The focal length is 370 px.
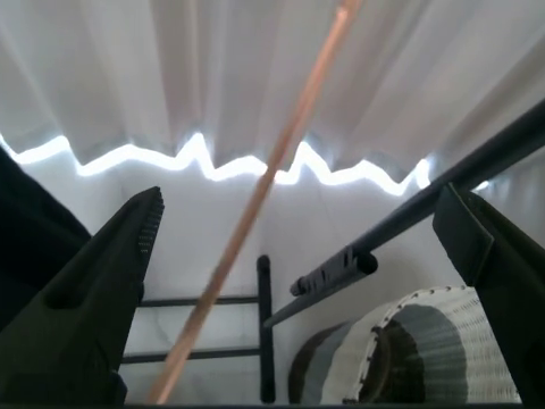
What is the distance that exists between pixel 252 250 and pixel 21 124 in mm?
803

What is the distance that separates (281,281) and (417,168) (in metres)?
0.635

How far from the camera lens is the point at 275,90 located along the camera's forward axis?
91.7cm

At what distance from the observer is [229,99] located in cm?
94.6

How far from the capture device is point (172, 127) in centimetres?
107.8

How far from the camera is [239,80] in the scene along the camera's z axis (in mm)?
880

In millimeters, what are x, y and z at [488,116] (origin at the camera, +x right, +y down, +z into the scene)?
(615, -250, 1030)

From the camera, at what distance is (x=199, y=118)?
1.088m

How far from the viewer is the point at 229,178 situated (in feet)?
4.037

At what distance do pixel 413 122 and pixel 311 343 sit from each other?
2.326 ft

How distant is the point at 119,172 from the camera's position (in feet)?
3.850

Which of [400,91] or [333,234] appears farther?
[333,234]

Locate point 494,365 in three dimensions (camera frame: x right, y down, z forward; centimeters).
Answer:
(47.9, 34.7, 77.9)

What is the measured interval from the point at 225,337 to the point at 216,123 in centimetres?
62.6

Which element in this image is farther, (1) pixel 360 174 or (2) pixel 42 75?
(1) pixel 360 174

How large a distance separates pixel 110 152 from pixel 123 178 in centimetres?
9.4

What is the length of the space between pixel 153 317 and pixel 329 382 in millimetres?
564

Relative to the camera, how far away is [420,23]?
2.388 ft

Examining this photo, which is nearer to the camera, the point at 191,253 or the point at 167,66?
the point at 167,66

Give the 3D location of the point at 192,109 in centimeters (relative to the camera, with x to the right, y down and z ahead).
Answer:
(-22.9, -27.2, 105.1)

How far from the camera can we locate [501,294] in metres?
0.141
